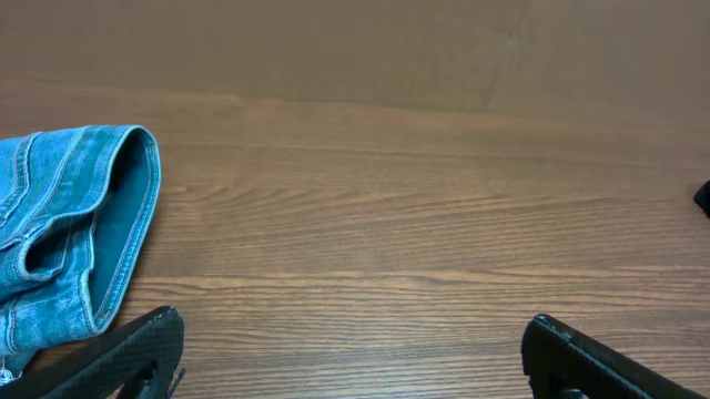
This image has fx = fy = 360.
How far does the hand need to go straight ahead to be even with the jeans at (80,172)? Roughly is fine. -> 0.17 m forward.
What lateral offset do the fingertips have to make up to be aligned with the jeans at (80,172)? Roughly is fine. -> That's 0.20 m to the left.
